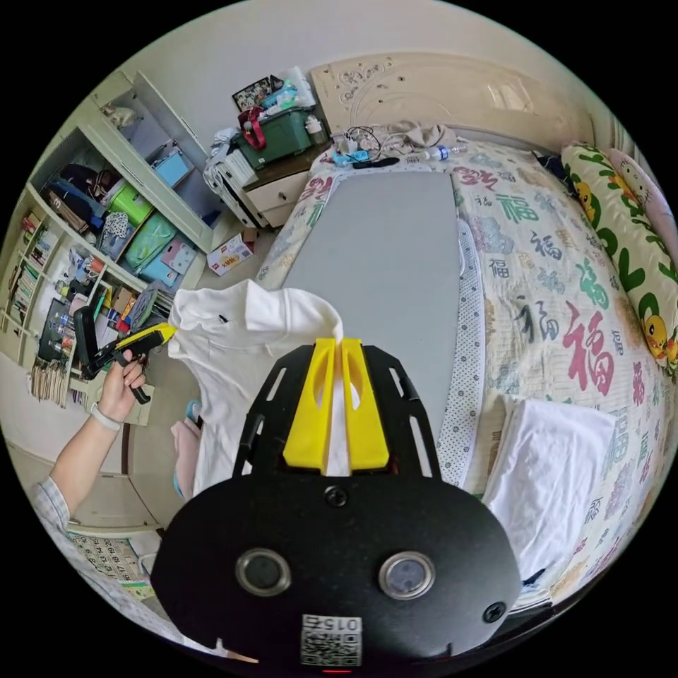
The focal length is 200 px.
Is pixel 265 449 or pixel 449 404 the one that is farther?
pixel 449 404

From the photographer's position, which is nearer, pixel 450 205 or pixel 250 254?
pixel 450 205

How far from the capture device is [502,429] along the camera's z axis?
228mm

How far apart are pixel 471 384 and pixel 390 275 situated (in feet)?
0.853

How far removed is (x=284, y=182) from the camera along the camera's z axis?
83.6cm

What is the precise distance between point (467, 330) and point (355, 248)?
312mm

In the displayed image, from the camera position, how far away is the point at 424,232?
0.406 metres

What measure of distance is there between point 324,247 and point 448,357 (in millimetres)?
395

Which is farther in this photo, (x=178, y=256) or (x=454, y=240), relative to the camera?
(x=178, y=256)

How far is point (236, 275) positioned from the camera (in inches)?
51.20

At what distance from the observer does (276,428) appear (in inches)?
2.67

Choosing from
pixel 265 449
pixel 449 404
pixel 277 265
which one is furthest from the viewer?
pixel 277 265

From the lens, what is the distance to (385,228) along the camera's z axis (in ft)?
1.461

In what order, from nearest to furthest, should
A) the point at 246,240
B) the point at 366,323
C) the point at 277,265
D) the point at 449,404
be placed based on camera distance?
the point at 449,404 → the point at 366,323 → the point at 277,265 → the point at 246,240

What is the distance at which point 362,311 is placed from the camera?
0.379 m

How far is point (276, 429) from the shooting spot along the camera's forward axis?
68 millimetres

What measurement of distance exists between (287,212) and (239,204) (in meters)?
0.413

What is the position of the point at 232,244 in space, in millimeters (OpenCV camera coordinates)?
(-756, -723, 1218)

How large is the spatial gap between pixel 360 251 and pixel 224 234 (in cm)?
182.0

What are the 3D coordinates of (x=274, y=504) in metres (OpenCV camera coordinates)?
(-0.017, 0.042, 0.041)

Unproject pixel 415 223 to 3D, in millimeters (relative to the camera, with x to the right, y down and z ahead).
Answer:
(196, -302, 424)

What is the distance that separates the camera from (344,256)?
449 mm

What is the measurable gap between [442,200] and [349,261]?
348 millimetres
